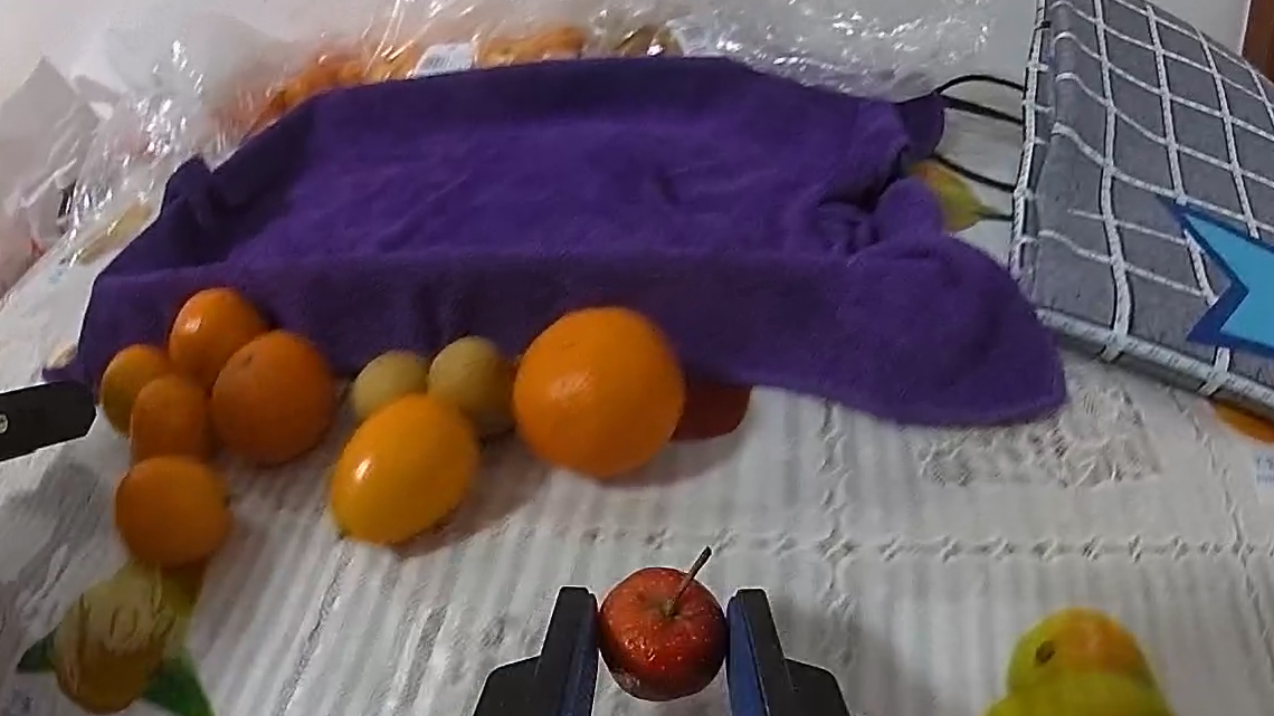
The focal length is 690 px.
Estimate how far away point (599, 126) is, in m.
0.33
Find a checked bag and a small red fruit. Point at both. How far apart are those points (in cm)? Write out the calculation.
Checked bag: pixel (1208, 211), depth: about 22.6 cm
Small red fruit: pixel (663, 643), depth: about 10.7 cm
Gap in the image plane: about 28.1 cm
Depth gap = 22.6 - 10.7 = 11.9 cm
Total distance = sqrt(gap in the image plane^2 + depth gap^2) = sqrt(28.1^2 + 11.9^2) = 30.5 cm
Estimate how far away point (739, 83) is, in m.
0.31
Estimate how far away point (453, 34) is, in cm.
41.0
